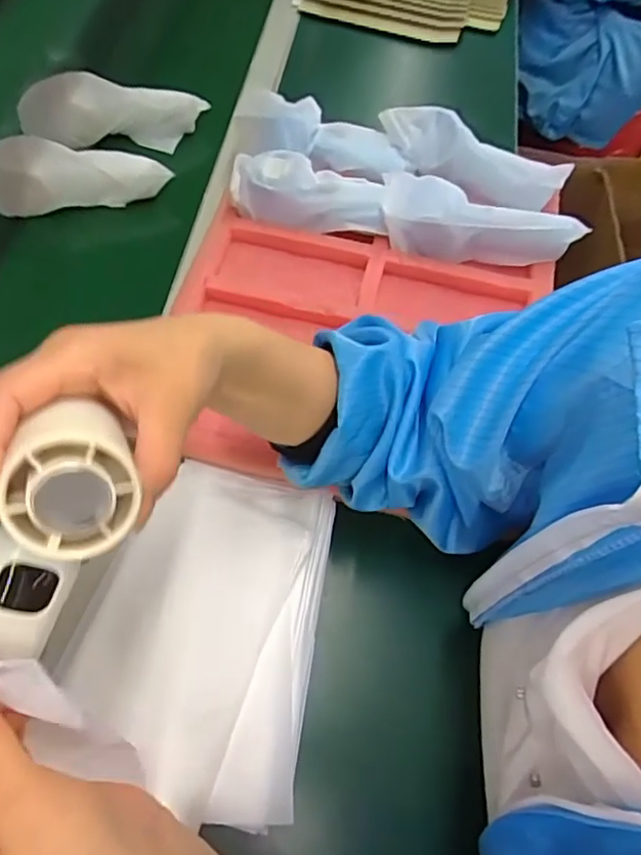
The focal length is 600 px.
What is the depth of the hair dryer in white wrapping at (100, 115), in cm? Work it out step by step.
Opposite edges: (21, 97), (191, 132)
Real size ≈ 19.5 cm
Apparent size = √((191 - 21)² + (132 - 97)²) = 174 px
Depth = focal length × real size / apparent size = 600 × 19.5 / 174 = 67.2 cm
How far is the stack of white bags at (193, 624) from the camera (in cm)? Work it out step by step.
Opposite edges: (233, 473), (183, 823)
Real size ≈ 24.7 cm
Apparent size = √((233 - 183)² + (823 - 473)²) = 354 px
Depth = focal length × real size / apparent size = 600 × 24.7 / 354 = 41.9 cm
